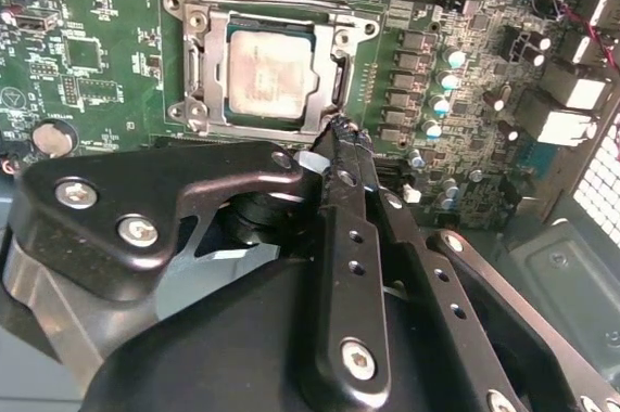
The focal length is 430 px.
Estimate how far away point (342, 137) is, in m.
0.151
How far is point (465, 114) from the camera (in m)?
0.237
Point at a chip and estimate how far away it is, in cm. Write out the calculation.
Location: (273, 79)
Edge pixels: (228, 73), (315, 77)
Size in pixels = √((315 − 228)² + (77 − 73)²) = 87 px
Physical size ≈ 4.3 cm
Depth = focal length × physical size ÷ size in pixels = 430 × 4.3 ÷ 87 = 21.3 cm
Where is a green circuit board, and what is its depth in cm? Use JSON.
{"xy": [101, 71], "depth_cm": 21.7}
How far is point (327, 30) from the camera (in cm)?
20.3
